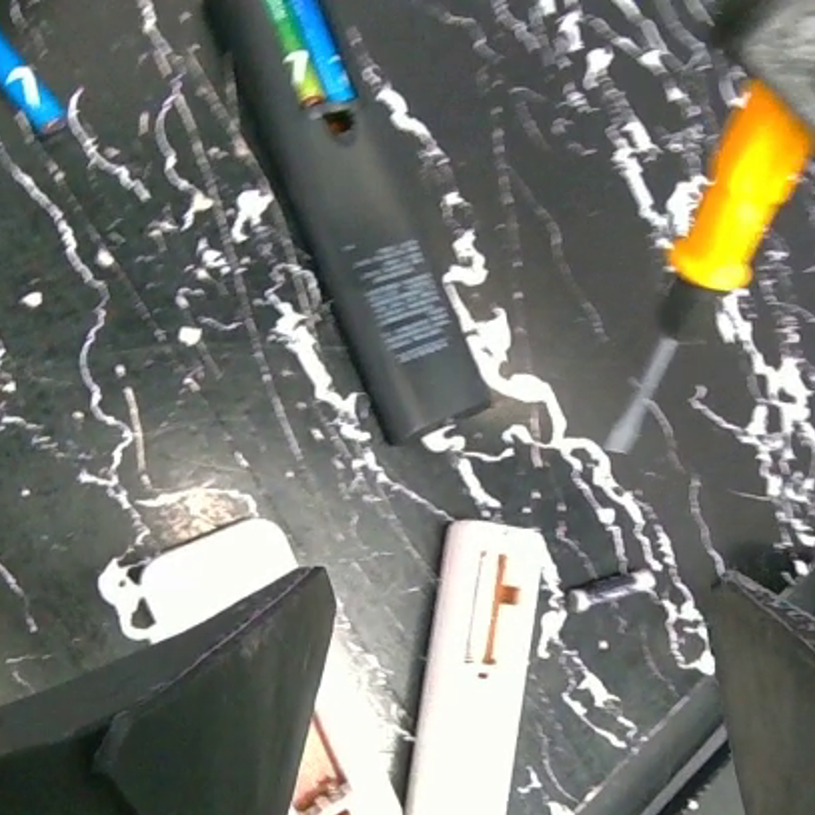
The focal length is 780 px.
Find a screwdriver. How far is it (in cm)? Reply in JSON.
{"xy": [733, 189], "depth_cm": 16.7}
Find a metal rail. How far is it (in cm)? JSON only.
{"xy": [643, 789], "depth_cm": 38.2}
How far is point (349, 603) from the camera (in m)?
0.30
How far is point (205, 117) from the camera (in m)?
0.28
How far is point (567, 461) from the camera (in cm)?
35.7
